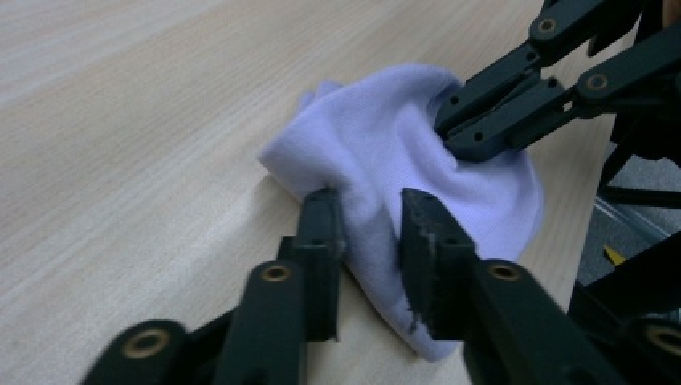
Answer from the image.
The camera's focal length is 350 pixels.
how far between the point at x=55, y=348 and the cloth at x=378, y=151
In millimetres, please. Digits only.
103
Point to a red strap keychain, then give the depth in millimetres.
Can't see any red strap keychain.
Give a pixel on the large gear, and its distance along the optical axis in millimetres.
Not in frame.
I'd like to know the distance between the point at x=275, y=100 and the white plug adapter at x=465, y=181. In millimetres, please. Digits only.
No white plug adapter visible.
